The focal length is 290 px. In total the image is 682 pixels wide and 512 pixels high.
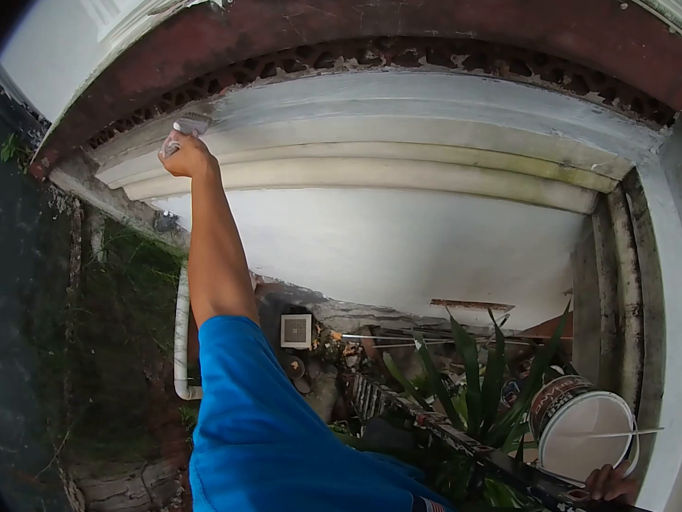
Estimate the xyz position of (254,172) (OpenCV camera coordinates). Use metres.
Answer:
(-0.247, -0.234, 0.756)

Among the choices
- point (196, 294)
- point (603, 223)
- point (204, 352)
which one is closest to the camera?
point (204, 352)

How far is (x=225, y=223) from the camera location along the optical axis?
14.83 inches

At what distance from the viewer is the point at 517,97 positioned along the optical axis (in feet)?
1.188

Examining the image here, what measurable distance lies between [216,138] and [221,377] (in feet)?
1.912

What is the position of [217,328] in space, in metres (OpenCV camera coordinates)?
(-0.135, 0.074, 0.279)

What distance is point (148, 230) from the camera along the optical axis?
113.4 centimetres

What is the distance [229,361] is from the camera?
23.9 cm

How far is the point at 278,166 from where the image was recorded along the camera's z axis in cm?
71.1

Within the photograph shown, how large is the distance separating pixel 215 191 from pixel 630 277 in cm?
74.5

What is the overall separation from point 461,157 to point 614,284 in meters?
0.452

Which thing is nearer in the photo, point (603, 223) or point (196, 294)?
point (196, 294)

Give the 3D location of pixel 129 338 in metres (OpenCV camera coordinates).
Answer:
(-1.107, 0.389, 1.116)

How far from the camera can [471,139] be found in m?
0.449

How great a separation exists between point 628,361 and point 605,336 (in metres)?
0.142

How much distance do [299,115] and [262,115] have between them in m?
0.087

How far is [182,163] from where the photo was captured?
0.391 metres

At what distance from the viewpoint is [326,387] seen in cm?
274.1

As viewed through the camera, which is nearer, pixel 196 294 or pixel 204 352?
pixel 204 352

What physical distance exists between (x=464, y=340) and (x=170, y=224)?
4.213 ft

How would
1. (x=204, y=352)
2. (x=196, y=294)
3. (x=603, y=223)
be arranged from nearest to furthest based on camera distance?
1. (x=204, y=352)
2. (x=196, y=294)
3. (x=603, y=223)

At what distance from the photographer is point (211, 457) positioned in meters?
0.149
